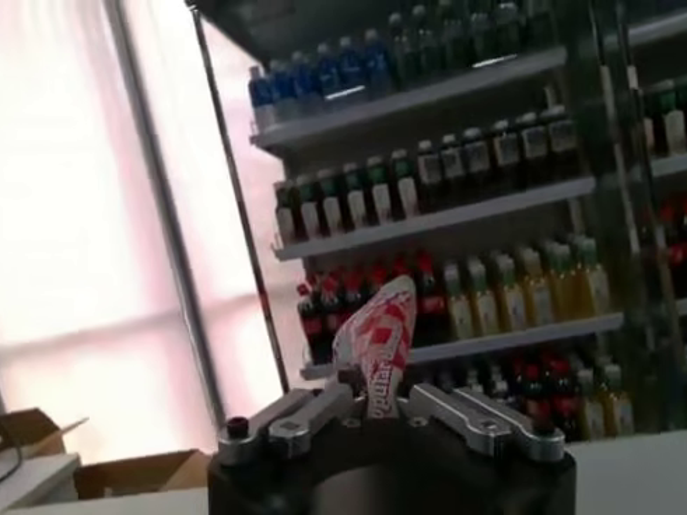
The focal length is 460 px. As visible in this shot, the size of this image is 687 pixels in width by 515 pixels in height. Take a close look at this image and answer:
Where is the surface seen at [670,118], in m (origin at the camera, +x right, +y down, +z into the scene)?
(0.827, -0.351, 1.153)

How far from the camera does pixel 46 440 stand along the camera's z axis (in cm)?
208.1

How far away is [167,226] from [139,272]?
277mm

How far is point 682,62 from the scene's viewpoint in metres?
1.38

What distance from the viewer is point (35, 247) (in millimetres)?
2229

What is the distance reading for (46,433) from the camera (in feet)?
6.94

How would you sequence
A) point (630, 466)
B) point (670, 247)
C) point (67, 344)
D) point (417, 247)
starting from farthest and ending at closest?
point (67, 344)
point (417, 247)
point (670, 247)
point (630, 466)

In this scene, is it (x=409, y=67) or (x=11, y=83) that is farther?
(x=11, y=83)

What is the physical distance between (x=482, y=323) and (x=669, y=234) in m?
0.52

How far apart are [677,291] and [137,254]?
2.06 m

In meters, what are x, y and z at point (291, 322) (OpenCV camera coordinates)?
(-0.185, 0.233, 1.656)

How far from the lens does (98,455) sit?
2305mm

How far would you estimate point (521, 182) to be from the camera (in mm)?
1238

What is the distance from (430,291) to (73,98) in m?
1.86

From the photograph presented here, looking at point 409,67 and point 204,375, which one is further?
point 204,375

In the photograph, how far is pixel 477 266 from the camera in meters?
1.27

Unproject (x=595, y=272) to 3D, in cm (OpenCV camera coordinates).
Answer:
(65.9, 3.8, 119.5)

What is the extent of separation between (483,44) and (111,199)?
172.2cm

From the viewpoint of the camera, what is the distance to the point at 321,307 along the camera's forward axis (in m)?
1.34

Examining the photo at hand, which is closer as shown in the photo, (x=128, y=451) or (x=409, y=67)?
(x=409, y=67)

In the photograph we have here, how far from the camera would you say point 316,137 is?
1447mm

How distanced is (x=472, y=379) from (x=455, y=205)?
0.51 m

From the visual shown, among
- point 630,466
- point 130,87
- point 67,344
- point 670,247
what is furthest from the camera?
point 67,344
